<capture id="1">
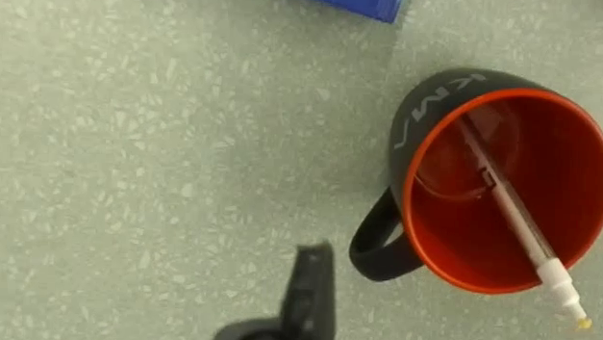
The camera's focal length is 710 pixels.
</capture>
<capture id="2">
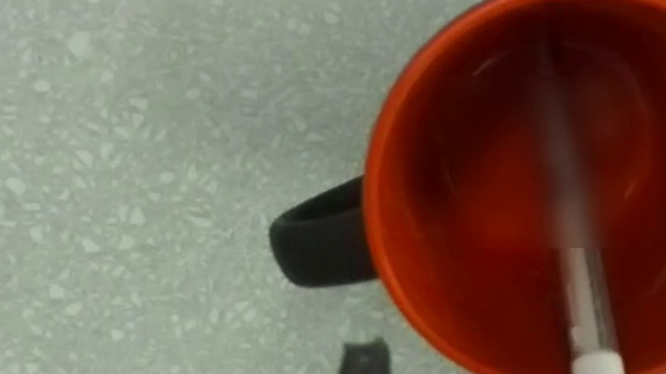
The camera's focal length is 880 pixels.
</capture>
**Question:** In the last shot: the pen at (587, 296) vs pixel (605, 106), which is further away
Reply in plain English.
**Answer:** pixel (605, 106)

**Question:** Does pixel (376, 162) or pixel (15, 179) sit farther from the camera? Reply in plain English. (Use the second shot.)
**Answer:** Pixel (15, 179) is further.

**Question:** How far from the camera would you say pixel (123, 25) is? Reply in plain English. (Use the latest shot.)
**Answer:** Close to 27.2 cm.

